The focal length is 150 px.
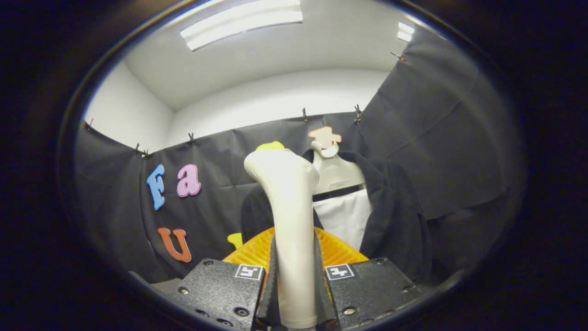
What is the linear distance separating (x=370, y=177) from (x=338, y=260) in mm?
242

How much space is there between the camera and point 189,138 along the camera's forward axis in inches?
32.34

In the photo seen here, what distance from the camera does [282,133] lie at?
0.87 meters

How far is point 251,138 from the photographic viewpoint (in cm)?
82.6

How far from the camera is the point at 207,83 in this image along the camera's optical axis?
1091mm

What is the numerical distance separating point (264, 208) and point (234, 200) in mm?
507

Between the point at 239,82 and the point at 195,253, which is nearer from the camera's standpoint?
the point at 195,253

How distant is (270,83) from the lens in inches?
44.97

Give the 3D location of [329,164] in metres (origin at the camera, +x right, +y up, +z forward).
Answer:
(0.067, 0.009, 0.312)

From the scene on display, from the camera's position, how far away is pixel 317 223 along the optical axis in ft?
0.78

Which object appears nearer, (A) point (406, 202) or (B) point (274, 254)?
(B) point (274, 254)

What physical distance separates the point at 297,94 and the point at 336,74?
639mm

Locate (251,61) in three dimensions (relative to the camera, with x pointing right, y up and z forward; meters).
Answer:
(-0.462, 1.216, 1.035)

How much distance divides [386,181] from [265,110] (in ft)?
3.20

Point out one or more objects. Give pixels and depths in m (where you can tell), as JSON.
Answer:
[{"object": "cream garment steamer", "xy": [288, 216], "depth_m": 0.111}, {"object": "hanger", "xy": [334, 177]}, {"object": "white shirt", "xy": [344, 220], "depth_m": 0.248}, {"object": "dark jacket", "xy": [390, 216], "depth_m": 0.228}]

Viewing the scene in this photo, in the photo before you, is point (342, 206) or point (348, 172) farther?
point (348, 172)

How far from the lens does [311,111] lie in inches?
38.77

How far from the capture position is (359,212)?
0.25 m
